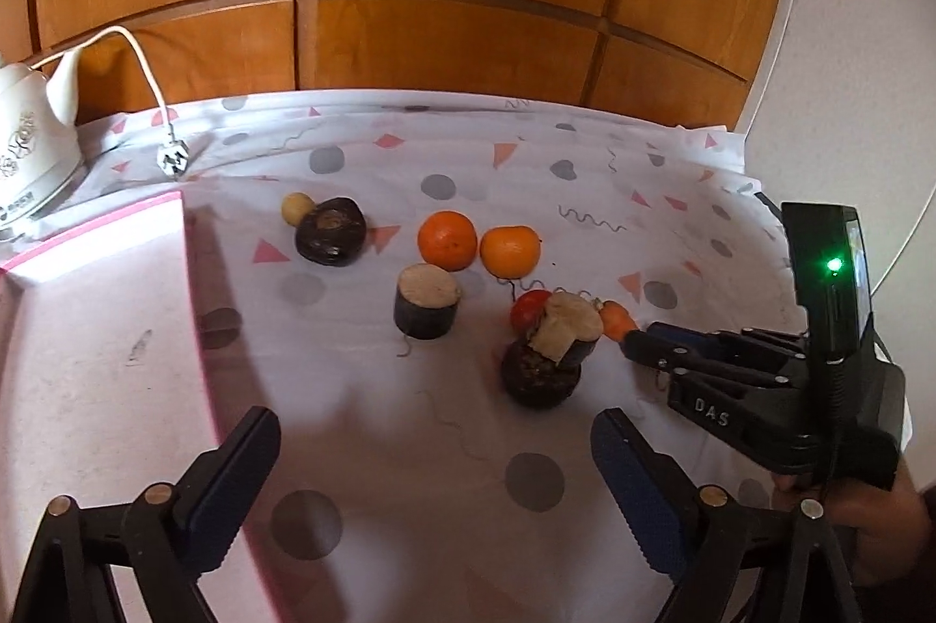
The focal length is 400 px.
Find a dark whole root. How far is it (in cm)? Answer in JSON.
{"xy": [330, 229], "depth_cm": 24.8}
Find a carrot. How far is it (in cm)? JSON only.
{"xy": [617, 318], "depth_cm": 23.9}
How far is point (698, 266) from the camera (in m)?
0.317
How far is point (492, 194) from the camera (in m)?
0.345
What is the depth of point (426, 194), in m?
0.329
